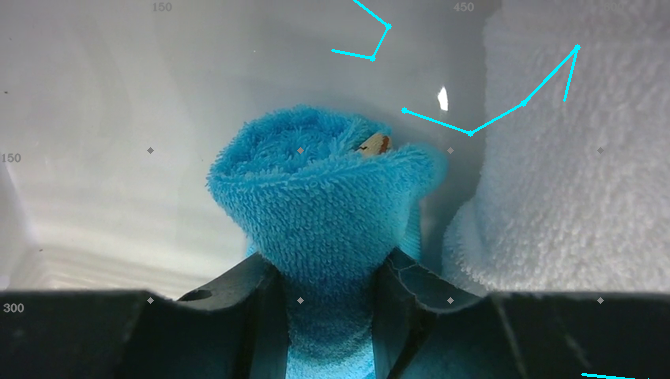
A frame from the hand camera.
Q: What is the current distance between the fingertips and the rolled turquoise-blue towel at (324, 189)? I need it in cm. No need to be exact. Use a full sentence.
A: Measured from the fingertips, the rolled turquoise-blue towel at (324, 189) is 6cm away.
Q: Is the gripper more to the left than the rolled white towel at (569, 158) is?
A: Yes
